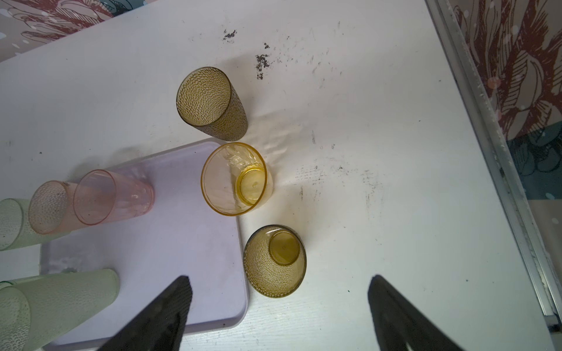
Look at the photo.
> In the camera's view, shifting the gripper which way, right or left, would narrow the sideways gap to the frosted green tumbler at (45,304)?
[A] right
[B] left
[B] left
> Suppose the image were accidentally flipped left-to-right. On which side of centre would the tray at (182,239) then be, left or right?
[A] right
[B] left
[A] right
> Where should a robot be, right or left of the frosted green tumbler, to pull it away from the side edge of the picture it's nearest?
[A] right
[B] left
[A] right
